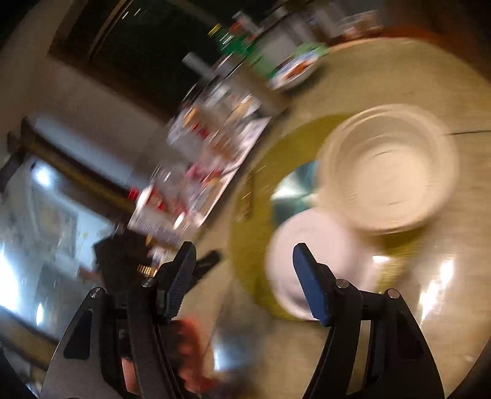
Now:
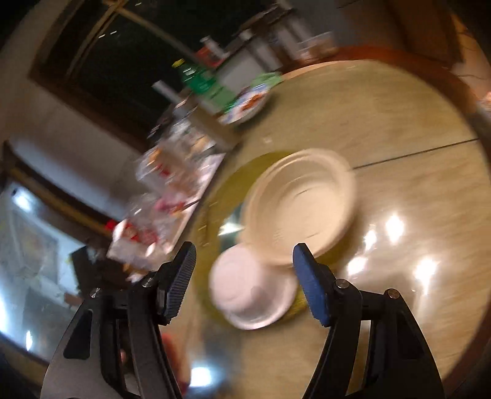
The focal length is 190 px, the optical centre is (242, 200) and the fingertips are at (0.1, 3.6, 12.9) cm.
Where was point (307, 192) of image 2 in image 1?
[387, 154]
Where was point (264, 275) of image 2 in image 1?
[353, 242]
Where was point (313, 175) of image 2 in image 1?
[395, 135]
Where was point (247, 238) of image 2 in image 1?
[325, 201]
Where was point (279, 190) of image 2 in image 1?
[353, 148]
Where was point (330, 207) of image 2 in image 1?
[417, 173]
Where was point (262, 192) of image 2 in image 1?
[339, 148]
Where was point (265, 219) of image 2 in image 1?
[340, 179]
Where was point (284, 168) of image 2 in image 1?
[363, 122]
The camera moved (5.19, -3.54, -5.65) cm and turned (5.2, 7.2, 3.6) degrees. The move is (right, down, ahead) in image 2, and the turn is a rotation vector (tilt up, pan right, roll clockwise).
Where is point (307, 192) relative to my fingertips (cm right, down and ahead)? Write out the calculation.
Same point in image 1: (387, 154)
Lens distortion: too large to triangulate
Estimated depth ≈ 25.0 cm
Right of the camera ≈ 8.9 cm
Down from the camera ≈ -1.1 cm
Offset = (right, down, depth) − fingertips = (8.9, -1.1, 25.0) − (0.1, 3.6, 12.9) = (8.8, -4.7, 12.1) cm
Is that point where the fingertips would close? no
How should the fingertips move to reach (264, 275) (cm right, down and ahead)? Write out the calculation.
Same point in image 1: (353, 242)
Lens distortion: too large to triangulate
Estimated depth ≈ 19.4 cm
Right of the camera ≈ 2.3 cm
Down from the camera ≈ 8.2 cm
Offset = (right, down, depth) − fingertips = (2.3, 8.2, 19.4) − (0.1, 3.6, 12.9) = (2.2, 4.6, 6.5) cm
Is that point where the fingertips would close? no
